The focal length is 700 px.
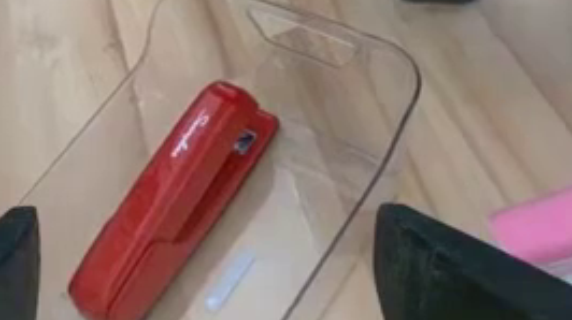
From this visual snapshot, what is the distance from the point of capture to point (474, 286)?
8.6cm

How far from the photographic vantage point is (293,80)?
515mm

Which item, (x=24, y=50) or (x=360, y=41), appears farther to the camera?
(x=24, y=50)

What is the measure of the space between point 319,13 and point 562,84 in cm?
17.2

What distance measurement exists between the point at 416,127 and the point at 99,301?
23.3 centimetres

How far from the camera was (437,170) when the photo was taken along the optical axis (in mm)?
465

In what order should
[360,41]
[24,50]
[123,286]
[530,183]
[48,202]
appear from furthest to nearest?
1. [24,50]
2. [360,41]
3. [48,202]
4. [530,183]
5. [123,286]

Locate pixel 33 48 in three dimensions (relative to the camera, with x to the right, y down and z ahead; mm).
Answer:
(-217, -96, 569)

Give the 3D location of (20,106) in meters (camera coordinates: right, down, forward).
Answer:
(-0.215, -0.043, 0.538)

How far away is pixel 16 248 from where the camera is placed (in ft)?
0.27

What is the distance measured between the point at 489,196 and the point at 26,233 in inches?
15.49

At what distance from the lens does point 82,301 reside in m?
0.40

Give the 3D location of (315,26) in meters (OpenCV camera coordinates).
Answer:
(0.020, -0.101, 0.538)

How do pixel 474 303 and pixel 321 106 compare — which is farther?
pixel 321 106

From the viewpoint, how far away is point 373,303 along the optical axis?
16.76 inches

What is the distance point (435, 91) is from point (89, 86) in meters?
0.26

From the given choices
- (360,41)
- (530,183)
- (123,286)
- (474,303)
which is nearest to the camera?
(474,303)

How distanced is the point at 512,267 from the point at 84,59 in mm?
512

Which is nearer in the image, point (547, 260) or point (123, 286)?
point (547, 260)

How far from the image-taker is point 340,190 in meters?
0.47

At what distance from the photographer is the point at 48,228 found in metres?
0.48

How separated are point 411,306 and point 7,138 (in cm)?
48.5

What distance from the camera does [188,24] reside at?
559 mm
